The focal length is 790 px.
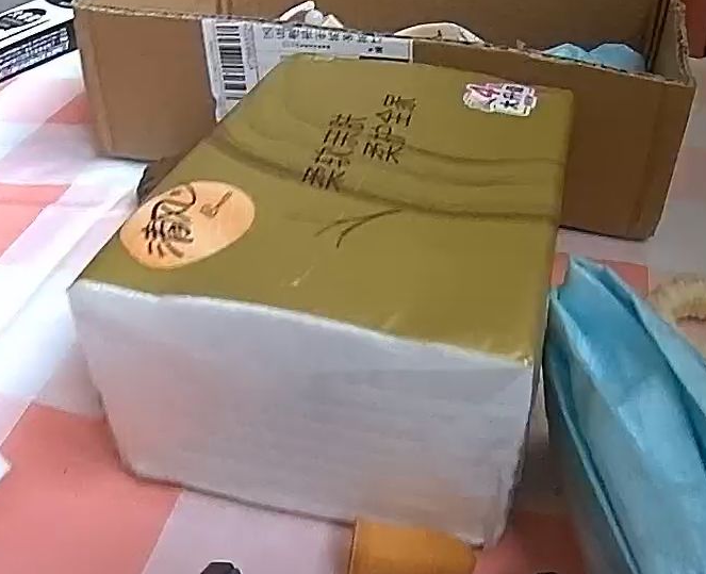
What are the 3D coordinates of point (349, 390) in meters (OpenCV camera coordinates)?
(-0.001, 0.020, 0.152)

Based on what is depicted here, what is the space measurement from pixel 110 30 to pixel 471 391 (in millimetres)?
214

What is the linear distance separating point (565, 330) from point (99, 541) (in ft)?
0.383

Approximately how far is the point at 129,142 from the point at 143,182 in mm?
40

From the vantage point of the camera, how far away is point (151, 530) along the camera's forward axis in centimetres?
17.7

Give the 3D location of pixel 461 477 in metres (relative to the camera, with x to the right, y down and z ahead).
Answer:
(0.022, 0.038, 0.157)

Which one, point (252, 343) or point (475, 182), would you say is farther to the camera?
point (475, 182)

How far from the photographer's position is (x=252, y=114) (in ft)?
0.706

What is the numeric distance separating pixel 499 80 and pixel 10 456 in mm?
179

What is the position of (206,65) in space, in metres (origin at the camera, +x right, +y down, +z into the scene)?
(-0.054, -0.082, 0.281)

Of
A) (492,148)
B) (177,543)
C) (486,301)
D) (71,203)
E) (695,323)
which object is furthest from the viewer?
(71,203)

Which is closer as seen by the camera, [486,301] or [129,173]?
[486,301]

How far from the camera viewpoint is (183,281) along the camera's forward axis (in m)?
0.156

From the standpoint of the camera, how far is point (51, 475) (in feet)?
0.625

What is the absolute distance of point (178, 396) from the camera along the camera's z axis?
6.56 inches

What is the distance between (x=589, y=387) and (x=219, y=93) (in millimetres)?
191

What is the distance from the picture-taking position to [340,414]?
15.6cm

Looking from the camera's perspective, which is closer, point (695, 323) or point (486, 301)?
point (486, 301)

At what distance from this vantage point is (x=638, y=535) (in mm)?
127

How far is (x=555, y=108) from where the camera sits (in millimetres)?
222

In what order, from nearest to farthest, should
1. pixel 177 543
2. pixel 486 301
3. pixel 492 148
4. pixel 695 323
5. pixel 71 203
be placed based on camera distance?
pixel 486 301, pixel 177 543, pixel 492 148, pixel 695 323, pixel 71 203

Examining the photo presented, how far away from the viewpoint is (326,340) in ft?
0.482

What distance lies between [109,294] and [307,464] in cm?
5.5
